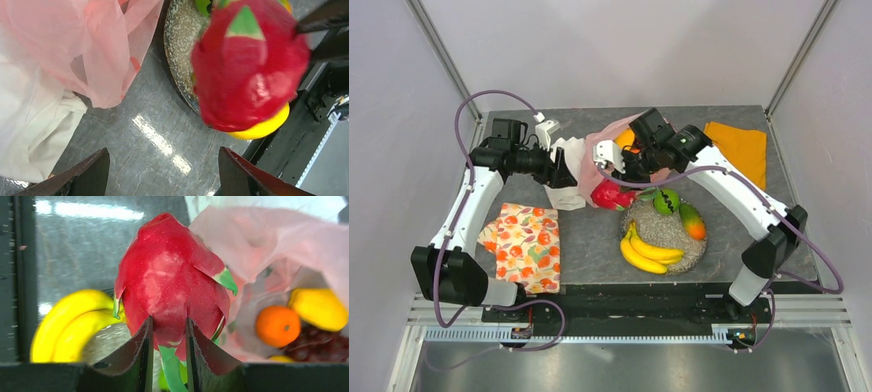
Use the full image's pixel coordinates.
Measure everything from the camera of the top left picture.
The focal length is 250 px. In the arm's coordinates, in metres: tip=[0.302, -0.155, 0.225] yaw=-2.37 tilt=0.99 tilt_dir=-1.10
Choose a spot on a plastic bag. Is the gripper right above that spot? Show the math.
Plastic bag: pixel (85, 38)
Going straight down, the gripper lands at: (100, 142)
Offset right in the picture ≈ -0.036 m
Offset up in the picture ≈ 0.095 m
Picture right, in the arm's axes = (cos(yaw), sin(yaw)) = (cos(-2.37), sin(-2.37)) = (-0.717, -0.697)
Picture up, in the arm's axes = (-sin(yaw), cos(yaw)) = (0.697, -0.717)
Move = offset right × picture right + offset up × picture up = -0.036 × (-0.717, -0.697) + 0.095 × (0.697, -0.717) = (0.092, -0.043) m
Goal = tip + move = (0.302, -0.155) + (0.092, -0.043) = (0.394, -0.198) m
Length of the move = √(0.092² + (-0.043)²) = 0.102 m
Lined up (within 0.02 m)? 0.102 ≥ 0.02, so no
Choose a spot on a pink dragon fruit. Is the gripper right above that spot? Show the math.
Pink dragon fruit: pixel (250, 63)
Going straight down, the gripper lands at: (100, 142)
Offset right in the picture ≈ 0.064 m
Offset up in the picture ≈ 0.060 m
Picture right, in the arm's axes = (cos(yaw), sin(yaw)) = (cos(-2.37), sin(-2.37)) = (-0.717, -0.697)
Picture up, in the arm's axes = (-sin(yaw), cos(yaw)) = (0.697, -0.717)
Move = offset right × picture right + offset up × picture up = 0.064 × (-0.717, -0.697) + 0.060 × (0.697, -0.717) = (-0.004, -0.088) m
Goal = tip + move = (0.302, -0.155) + (-0.004, -0.088) = (0.298, -0.243) m
Length of the move = √((-0.004)² + (-0.088)²) = 0.088 m
Lined up (within 0.02 m)? 0.088 ≥ 0.02, so no
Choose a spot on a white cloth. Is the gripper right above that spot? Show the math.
White cloth: pixel (7, 127)
Going straight down, the gripper lands at: (100, 142)
Offset right in the picture ≈ -0.102 m
Offset up in the picture ≈ 0.018 m
Picture right, in the arm's axes = (cos(yaw), sin(yaw)) = (cos(-2.37), sin(-2.37)) = (-0.717, -0.697)
Picture up, in the arm's axes = (-sin(yaw), cos(yaw)) = (0.697, -0.717)
Move = offset right × picture right + offset up × picture up = -0.102 × (-0.717, -0.697) + 0.018 × (0.697, -0.717) = (0.086, 0.058) m
Goal = tip + move = (0.302, -0.155) + (0.086, 0.058) = (0.388, -0.097) m
Length of the move = √(0.086² + 0.058²) = 0.104 m
Lined up (within 0.02 m)? 0.104 ≥ 0.02, so no
